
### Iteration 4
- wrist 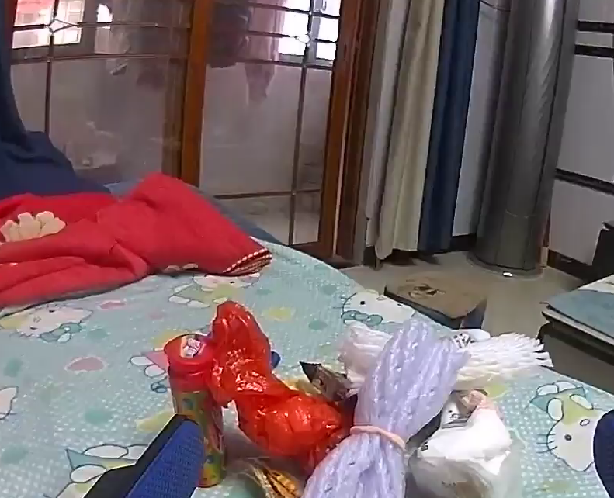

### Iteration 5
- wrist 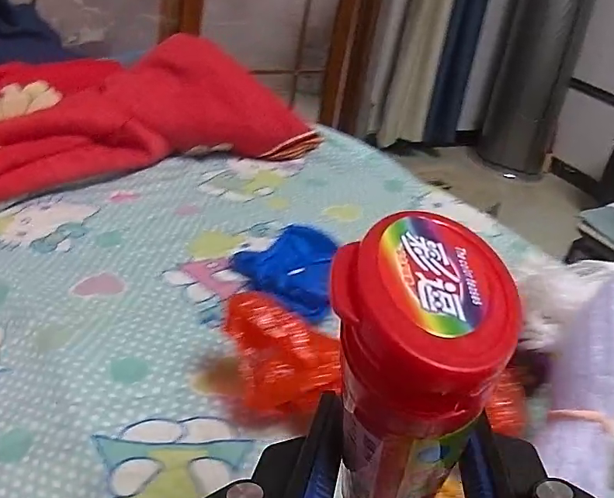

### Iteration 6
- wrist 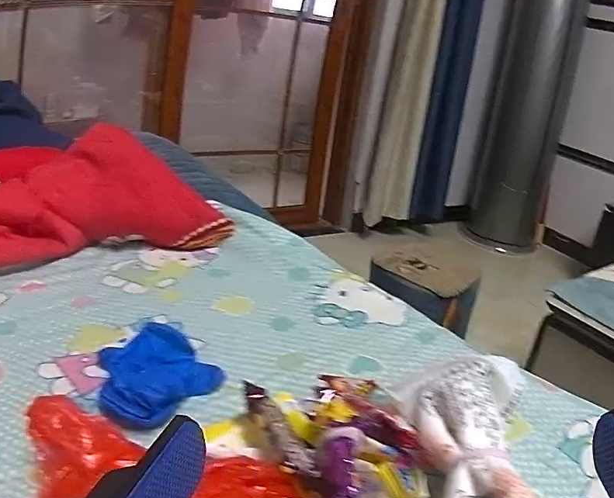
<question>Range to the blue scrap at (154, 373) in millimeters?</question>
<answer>Around 270 mm.</answer>
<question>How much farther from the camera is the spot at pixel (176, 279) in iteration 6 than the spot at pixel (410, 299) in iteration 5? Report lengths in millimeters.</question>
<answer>375 mm.</answer>
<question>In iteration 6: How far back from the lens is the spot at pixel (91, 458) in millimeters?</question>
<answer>Around 183 mm.</answer>
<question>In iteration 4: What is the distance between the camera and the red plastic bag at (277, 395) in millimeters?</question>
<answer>Around 266 mm.</answer>
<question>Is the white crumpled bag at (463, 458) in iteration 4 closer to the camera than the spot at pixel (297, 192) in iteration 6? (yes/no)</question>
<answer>Yes.</answer>
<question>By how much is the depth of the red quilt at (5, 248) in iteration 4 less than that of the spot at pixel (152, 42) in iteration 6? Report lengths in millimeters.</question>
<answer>1093 mm.</answer>
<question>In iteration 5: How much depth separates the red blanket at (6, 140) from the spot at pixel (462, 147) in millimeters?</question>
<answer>Around 2135 mm.</answer>
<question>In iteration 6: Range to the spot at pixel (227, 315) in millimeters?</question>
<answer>Around 392 mm.</answer>
